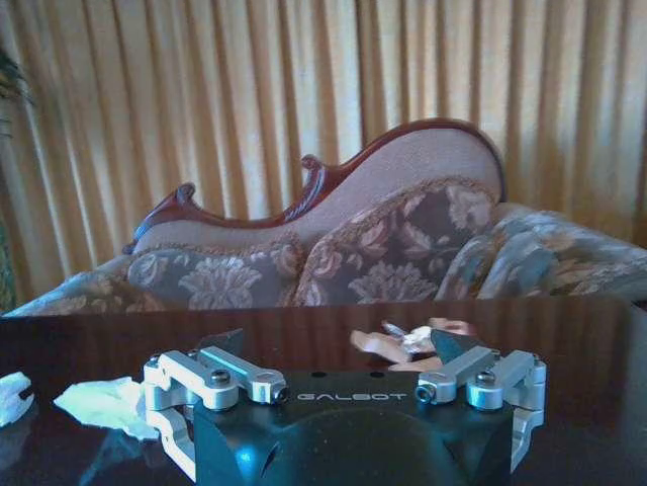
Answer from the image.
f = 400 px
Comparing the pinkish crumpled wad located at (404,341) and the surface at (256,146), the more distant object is the surface at (256,146).
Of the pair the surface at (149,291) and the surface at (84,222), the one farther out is the surface at (84,222).
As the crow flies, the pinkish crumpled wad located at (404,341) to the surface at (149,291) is 135 centimetres.
